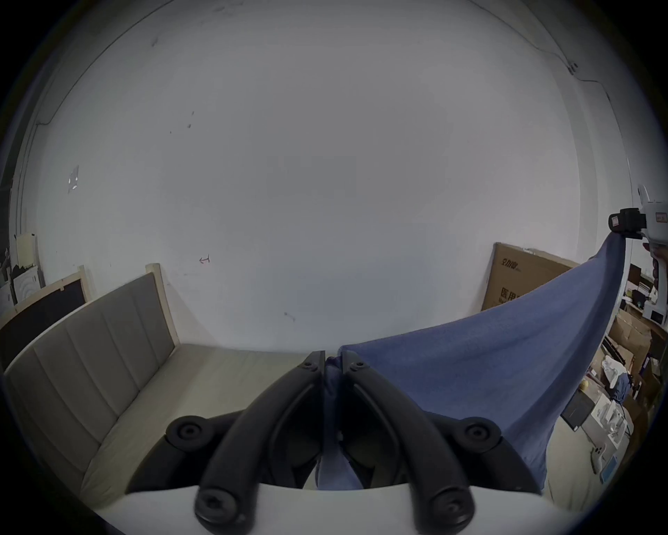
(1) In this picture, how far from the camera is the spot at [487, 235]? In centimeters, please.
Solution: 71.5 cm or so.
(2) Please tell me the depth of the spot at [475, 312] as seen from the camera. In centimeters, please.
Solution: The camera is 82.0 cm from the spot at [475, 312].
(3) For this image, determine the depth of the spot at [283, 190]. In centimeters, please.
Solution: The camera is 61.7 cm from the spot at [283, 190].
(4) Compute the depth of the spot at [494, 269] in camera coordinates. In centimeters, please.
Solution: Maybe 74.7 cm.
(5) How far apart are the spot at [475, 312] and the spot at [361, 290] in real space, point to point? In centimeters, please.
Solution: About 63.5 cm.
